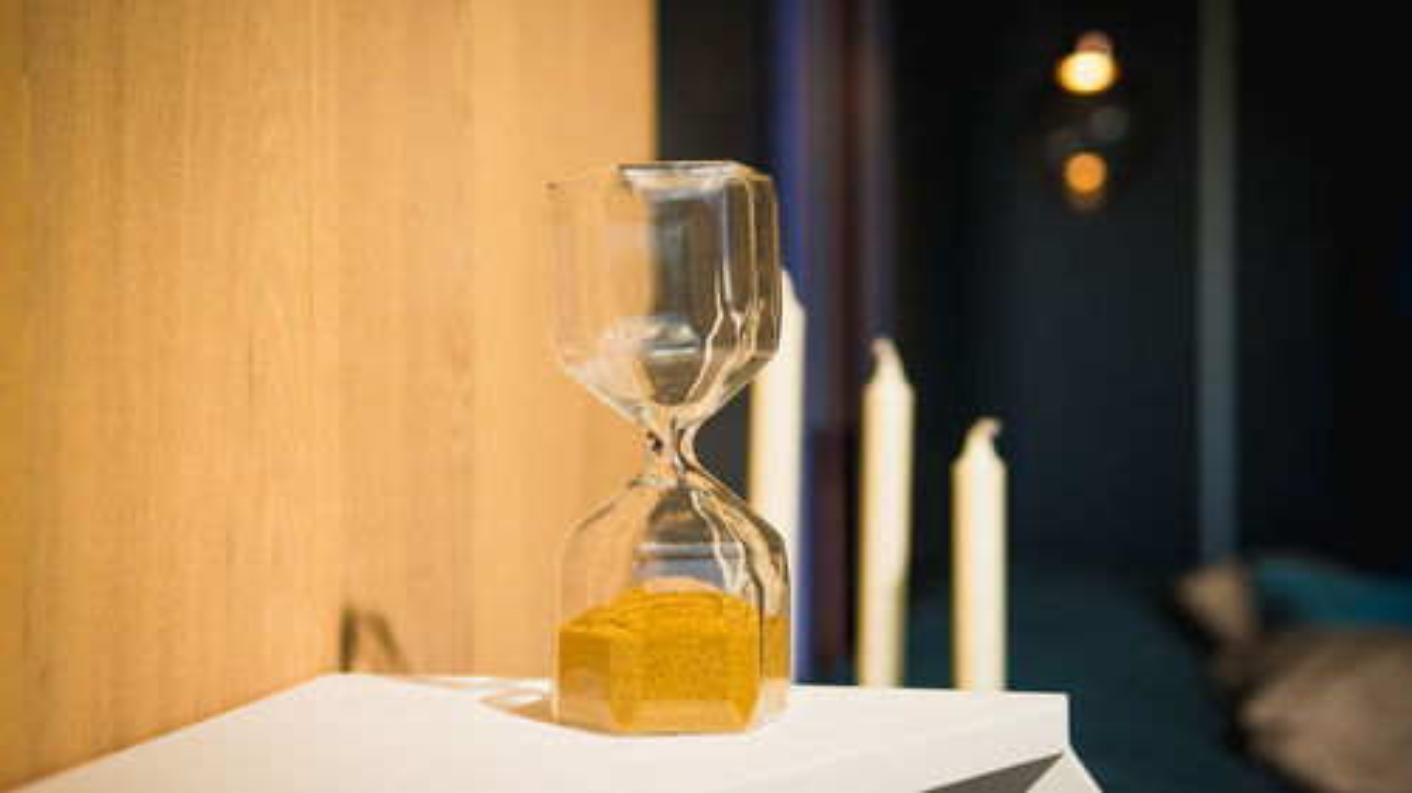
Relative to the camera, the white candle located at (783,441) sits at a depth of 0.735 m.
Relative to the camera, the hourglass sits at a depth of 0.627 m.
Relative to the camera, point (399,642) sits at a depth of 0.744 m.
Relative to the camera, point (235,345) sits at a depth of 0.645 m.
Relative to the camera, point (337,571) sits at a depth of 0.698 m.
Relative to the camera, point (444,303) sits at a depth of 0.771 m.
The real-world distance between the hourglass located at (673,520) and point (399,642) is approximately 0.163 m.
